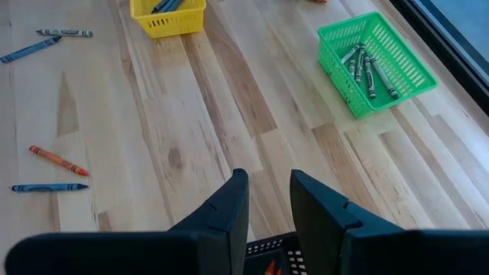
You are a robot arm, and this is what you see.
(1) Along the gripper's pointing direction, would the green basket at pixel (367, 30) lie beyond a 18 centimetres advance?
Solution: Yep.
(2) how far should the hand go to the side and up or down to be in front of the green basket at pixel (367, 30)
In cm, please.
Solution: 18 centimetres to the right and 8 centimetres up.
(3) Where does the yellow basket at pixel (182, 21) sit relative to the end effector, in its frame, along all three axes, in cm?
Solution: 12 centimetres to the left, 9 centimetres up and 34 centimetres forward.
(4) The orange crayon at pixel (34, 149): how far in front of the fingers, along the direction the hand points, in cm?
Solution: 21 centimetres.
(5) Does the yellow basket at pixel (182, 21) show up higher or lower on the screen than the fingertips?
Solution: Higher.
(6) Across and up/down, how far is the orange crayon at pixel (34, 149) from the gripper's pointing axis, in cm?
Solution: 30 centimetres to the left and 8 centimetres down.
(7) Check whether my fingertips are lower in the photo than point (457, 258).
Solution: Nope.
